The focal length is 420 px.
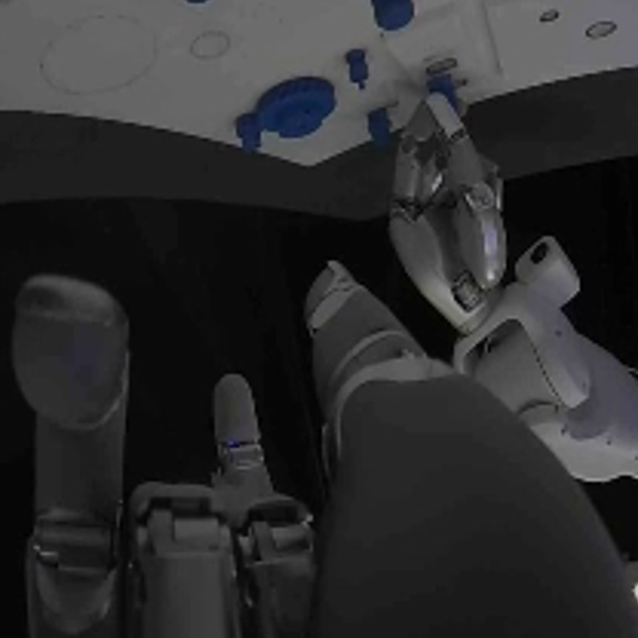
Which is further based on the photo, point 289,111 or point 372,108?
point 372,108

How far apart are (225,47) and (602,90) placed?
0.381m

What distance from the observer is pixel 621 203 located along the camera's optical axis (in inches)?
46.14

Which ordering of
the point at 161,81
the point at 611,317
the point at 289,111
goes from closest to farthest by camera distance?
the point at 161,81
the point at 289,111
the point at 611,317

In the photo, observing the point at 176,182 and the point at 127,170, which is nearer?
the point at 127,170

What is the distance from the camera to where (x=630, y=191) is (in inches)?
45.64

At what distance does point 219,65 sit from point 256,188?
0.277 m

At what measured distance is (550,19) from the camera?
23.4 cm

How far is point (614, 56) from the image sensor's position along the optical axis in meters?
0.280

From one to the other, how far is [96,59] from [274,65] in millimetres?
115

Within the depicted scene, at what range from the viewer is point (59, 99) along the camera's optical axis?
0.712 ft

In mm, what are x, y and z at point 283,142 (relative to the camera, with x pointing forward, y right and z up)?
(403, -35, 141)

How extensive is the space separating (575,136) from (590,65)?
0.842ft

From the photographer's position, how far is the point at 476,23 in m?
0.249

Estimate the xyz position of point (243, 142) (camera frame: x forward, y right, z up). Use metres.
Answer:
(0.330, -0.060, 0.117)

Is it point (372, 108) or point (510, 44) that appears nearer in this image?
point (510, 44)

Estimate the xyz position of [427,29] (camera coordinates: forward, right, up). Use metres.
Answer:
(0.246, 0.067, 0.154)

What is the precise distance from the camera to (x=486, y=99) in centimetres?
38.8

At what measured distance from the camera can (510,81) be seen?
33.5cm

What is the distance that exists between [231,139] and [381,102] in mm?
135

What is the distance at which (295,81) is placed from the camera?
0.966 feet

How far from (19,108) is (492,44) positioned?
0.312 metres

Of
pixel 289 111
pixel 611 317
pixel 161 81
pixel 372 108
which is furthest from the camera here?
pixel 611 317
